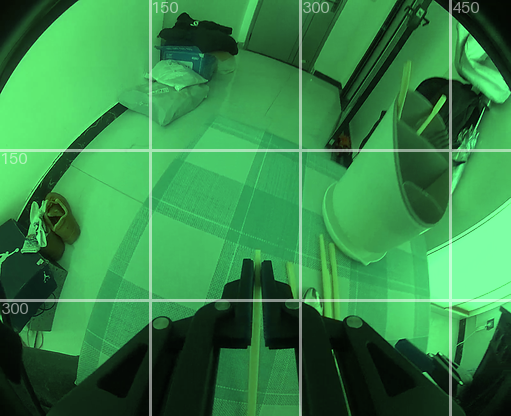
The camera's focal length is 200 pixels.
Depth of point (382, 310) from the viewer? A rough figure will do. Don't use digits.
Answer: Seven inches.
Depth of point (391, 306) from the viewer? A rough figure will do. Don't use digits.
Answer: Eight inches.
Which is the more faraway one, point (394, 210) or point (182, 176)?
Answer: Point (182, 176).
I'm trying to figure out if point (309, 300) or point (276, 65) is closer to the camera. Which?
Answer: Point (309, 300).
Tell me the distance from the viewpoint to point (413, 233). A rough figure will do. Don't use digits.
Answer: Six inches.
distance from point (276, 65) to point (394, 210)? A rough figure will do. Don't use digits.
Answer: Eighty-seven inches.
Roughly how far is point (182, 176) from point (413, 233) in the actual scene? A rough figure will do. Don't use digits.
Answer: Nine inches.
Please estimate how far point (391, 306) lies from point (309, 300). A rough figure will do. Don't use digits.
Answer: Five inches.
